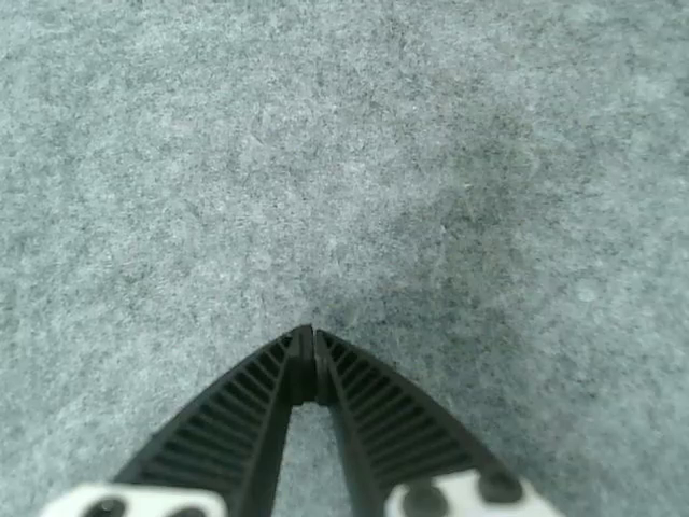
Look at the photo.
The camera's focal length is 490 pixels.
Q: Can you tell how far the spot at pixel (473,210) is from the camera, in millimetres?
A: 149 millimetres
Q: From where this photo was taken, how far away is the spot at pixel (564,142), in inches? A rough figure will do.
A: 6 inches
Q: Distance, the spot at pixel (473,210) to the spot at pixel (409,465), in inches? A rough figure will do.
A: 4 inches
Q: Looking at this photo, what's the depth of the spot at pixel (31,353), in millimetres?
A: 147 millimetres
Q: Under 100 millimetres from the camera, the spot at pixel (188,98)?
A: nope
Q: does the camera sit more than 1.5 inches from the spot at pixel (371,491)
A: yep
